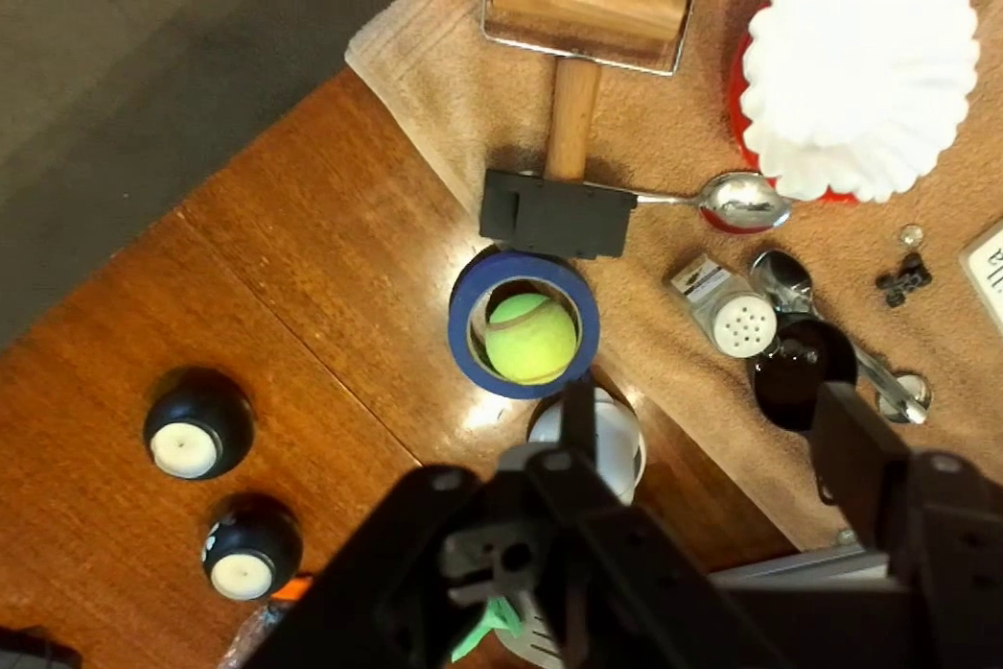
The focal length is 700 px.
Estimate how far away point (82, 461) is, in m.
0.514
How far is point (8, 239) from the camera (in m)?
1.144
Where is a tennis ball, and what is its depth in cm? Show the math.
Pixel: (528, 332)
Edges: (484, 339), (576, 339)
Size in the image = 576 - 484 = 92 px
Actual size ≈ 6.2 cm
Distance = focal length * actual size / size in the image = 700 * 6.2 / 92 = 47.2 cm
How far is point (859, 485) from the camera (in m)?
0.144
